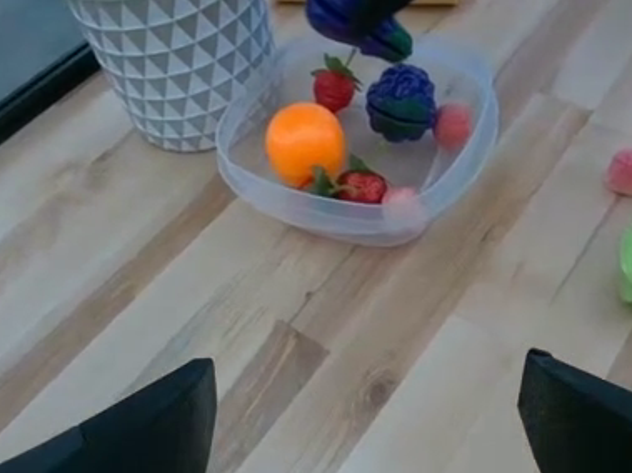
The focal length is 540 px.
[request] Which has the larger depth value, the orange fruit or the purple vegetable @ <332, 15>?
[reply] the orange fruit
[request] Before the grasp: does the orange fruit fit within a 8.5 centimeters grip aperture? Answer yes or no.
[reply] yes
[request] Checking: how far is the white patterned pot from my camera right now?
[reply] 34.6 centimeters
